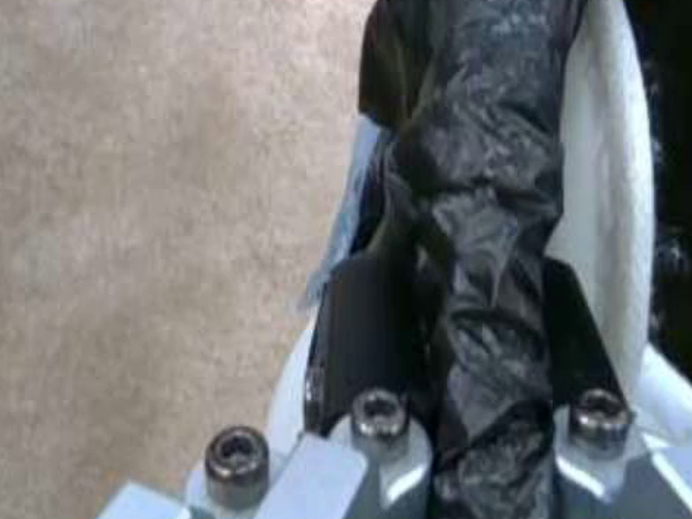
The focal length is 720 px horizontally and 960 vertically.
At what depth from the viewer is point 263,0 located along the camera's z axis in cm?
66.8

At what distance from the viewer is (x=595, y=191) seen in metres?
0.143

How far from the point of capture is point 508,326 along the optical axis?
0.329 feet

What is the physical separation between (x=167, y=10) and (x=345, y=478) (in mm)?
600

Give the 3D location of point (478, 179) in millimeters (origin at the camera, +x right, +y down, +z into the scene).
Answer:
(20, -9, 106)

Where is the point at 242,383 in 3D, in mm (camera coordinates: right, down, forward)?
(-70, 63, 495)

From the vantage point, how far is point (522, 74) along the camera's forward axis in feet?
0.357

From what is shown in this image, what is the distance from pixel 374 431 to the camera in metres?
0.097

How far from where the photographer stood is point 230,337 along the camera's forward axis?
508 millimetres

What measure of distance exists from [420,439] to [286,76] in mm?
552

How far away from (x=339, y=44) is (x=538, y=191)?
1.893 ft

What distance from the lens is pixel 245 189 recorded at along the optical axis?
0.566 m

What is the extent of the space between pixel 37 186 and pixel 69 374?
0.119 m

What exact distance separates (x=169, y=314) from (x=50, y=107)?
16.6 cm

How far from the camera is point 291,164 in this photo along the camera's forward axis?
0.589m

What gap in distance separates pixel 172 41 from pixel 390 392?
0.560 metres

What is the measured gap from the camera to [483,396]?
9.7cm

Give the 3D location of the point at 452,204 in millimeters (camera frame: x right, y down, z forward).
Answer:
(16, -6, 106)
